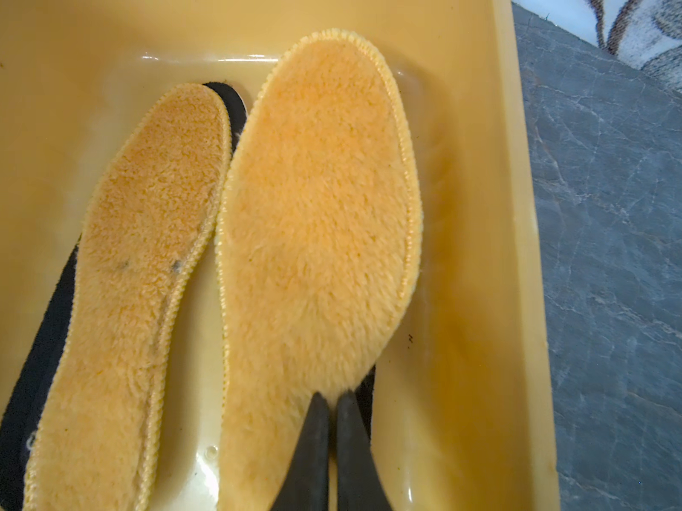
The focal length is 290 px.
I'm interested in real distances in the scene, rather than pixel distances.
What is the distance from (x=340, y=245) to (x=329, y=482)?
61mm

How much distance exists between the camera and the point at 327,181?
10.5 cm

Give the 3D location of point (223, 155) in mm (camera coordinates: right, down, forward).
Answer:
(-63, -50, 150)

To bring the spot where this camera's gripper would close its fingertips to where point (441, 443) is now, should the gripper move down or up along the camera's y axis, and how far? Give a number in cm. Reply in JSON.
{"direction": "down", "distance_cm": 3.2}

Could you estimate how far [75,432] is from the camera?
4.61 inches

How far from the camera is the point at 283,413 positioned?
83 mm

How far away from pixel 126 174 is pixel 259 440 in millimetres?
148

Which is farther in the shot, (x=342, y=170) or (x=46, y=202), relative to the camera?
(x=46, y=202)

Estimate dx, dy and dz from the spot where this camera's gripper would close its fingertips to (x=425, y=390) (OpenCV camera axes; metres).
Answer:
(0.046, 0.015, 0.052)

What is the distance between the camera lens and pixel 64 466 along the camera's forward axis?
114 mm

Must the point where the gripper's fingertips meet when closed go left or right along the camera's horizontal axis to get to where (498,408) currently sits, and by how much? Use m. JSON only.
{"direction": "right", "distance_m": 0.058}

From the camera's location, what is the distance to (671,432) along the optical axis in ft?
0.50

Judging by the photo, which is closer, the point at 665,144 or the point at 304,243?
the point at 304,243

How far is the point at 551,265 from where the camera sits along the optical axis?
0.563 feet

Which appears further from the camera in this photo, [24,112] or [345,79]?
[24,112]

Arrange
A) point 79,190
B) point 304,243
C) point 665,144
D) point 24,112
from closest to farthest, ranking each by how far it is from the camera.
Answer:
point 304,243 → point 24,112 → point 79,190 → point 665,144

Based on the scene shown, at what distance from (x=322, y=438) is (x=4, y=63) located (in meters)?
0.21

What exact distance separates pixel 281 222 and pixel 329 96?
52 mm

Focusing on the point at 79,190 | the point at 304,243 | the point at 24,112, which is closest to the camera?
the point at 304,243

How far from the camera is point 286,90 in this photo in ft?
0.39

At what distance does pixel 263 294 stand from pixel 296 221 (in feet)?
0.09

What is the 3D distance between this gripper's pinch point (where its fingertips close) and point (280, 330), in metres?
0.03

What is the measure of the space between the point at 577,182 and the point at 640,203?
0.04 meters

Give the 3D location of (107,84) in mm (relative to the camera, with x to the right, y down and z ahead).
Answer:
(-146, -99, 170)

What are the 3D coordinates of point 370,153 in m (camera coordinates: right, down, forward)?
(0.011, -0.035, 0.105)

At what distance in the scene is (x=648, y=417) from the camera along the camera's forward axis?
0.15 m

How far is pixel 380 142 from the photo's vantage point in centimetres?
10.6
